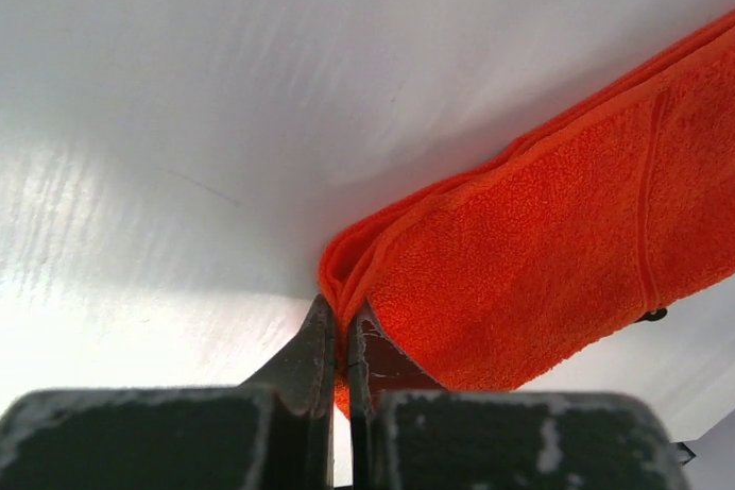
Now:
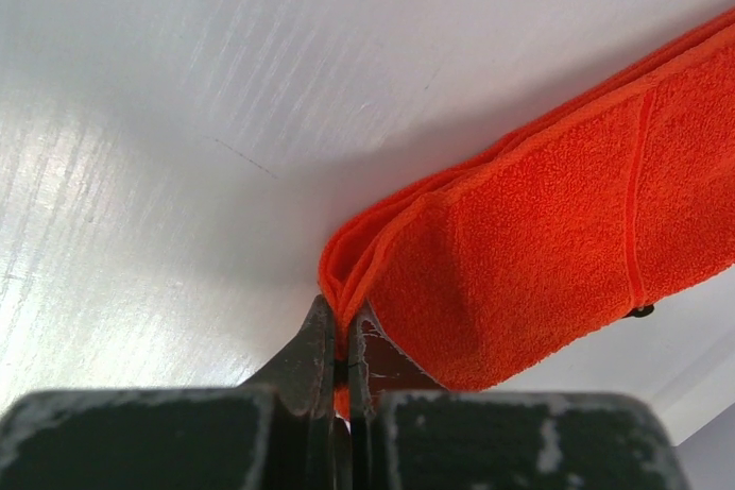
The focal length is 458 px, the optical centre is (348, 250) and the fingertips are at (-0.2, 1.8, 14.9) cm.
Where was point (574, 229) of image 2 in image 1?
[586, 233]
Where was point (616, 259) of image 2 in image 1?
[628, 263]
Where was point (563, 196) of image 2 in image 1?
[575, 200]
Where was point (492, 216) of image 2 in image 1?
[502, 221]
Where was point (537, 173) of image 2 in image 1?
[548, 177]
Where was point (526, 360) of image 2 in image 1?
[538, 367]
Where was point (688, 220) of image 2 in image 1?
[700, 221]
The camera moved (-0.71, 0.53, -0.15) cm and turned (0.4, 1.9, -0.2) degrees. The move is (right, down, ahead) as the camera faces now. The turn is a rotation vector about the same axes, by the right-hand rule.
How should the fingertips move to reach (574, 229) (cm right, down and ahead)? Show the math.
Match in image 1: (586, 233)
Lens distortion: small
With the camera's turn undone = (586, 233) rotated by (-0.4, -1.9, 0.2) degrees = (567, 237)
Shift in y = 237 - 229 = 8 px, too small to triangulate
Depth by eye ≈ 17.6 cm
Right of the camera = (x - centre x) · depth / focal length = (574 - 348) · 17.6 / 458 = 8.7 cm
Down from the camera = (y - centre y) · depth / focal length = (229 - 250) · 17.6 / 458 = -0.8 cm
Offset = (right, down, depth) - fingertips = (8.7, -0.8, 17.6) - (-0.2, 1.8, 14.9) = (8.9, -2.6, 2.7) cm
Between the fingers? no
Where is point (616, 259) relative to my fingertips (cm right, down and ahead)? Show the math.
Match in image 1: (628, 263)
Lens distortion: small
With the camera's turn undone = (628, 263) rotated by (-0.4, -1.9, 0.2) degrees = (608, 267)
Shift in x = 608 - 616 = -8 px, too small to triangulate
Depth by eye ≈ 19.0 cm
Right of the camera = (x - centre x) · depth / focal length = (616 - 348) · 19.0 / 458 = 11.1 cm
Down from the camera = (y - centre y) · depth / focal length = (259 - 250) · 19.0 / 458 = 0.4 cm
Offset = (right, down, depth) - fingertips = (11.1, 0.4, 19.0) - (-0.2, 1.8, 14.9) = (11.3, -1.4, 4.1) cm
Between the fingers? no
